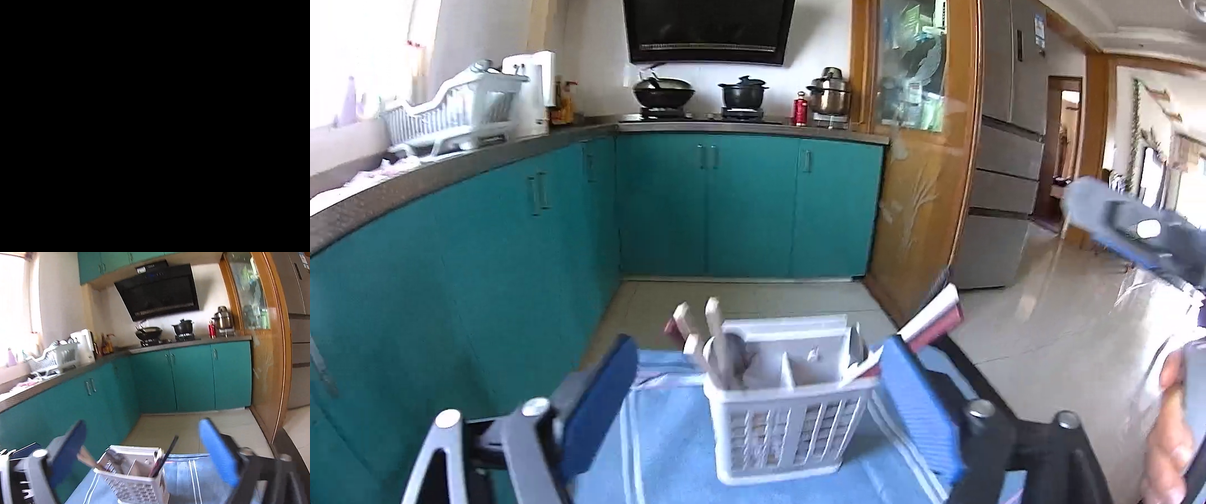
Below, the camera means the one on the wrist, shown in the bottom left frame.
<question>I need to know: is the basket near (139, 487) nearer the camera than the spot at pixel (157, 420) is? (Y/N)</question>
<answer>Y</answer>
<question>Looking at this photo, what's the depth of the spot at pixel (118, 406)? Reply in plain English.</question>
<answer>Looks like 4.4 feet.</answer>
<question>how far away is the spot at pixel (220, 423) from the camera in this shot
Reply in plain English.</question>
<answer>4.6 feet, roughly.</answer>
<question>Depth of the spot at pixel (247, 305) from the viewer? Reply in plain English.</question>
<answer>Its depth is about 4.1 feet.</answer>
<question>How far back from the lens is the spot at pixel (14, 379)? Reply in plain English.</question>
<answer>The depth is 2.7 feet.</answer>
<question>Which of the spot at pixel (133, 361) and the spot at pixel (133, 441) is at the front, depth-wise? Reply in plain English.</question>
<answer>It's the spot at pixel (133, 441).</answer>
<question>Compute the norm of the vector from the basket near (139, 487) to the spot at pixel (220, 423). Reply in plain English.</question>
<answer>Close to 4.4 feet.</answer>
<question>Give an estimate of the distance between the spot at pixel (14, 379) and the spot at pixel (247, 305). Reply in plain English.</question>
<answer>They're about 7.2 feet apart.</answer>
